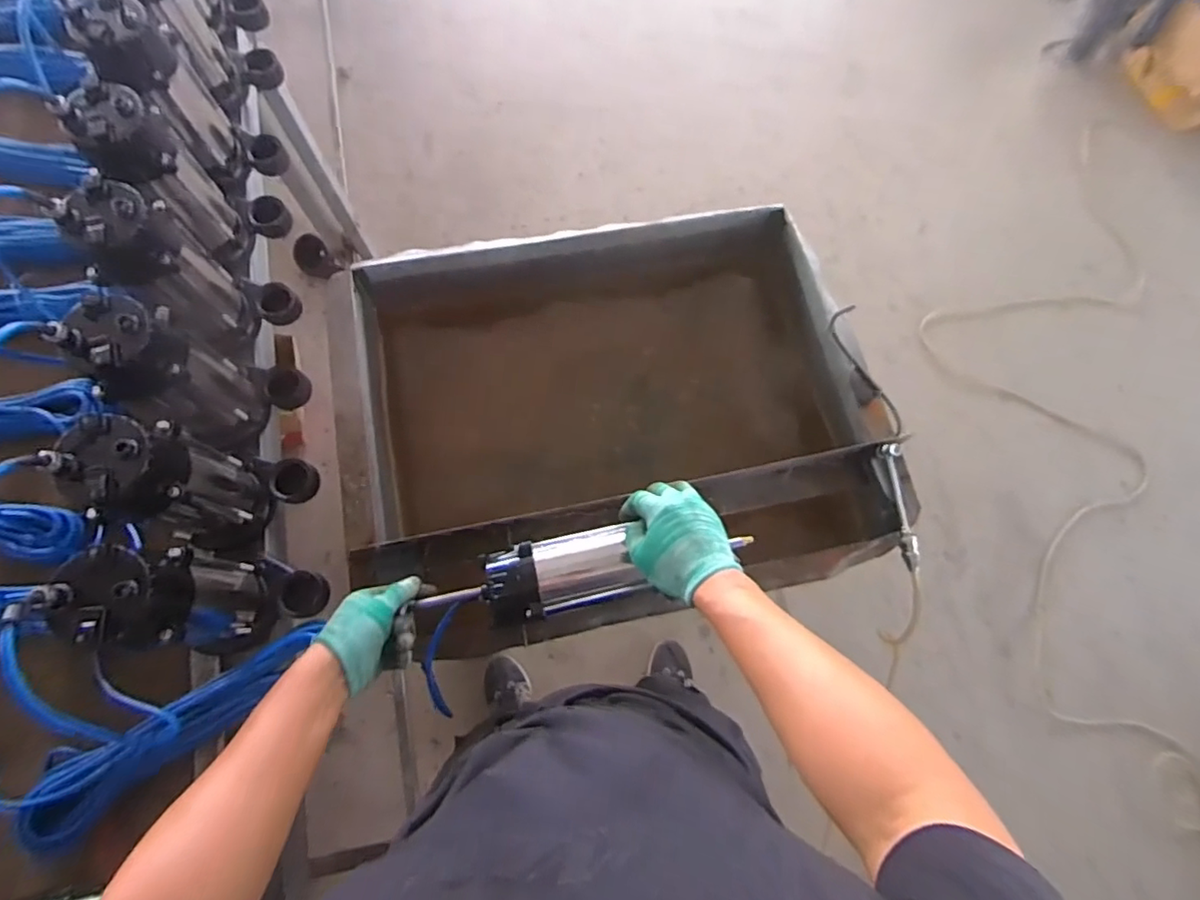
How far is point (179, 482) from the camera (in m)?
0.582
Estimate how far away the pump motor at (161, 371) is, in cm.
67.7
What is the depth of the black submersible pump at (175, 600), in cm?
60.0
